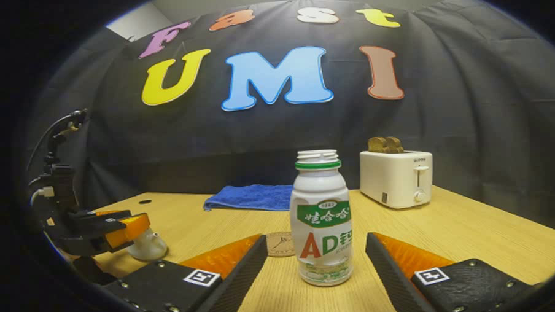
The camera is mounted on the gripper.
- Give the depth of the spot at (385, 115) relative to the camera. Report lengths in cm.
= 59
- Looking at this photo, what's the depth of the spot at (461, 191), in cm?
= 55
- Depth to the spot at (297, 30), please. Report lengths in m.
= 0.59
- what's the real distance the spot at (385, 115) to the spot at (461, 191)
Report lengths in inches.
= 21
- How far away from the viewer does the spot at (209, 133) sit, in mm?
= 642
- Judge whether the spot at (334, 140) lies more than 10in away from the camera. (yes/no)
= yes
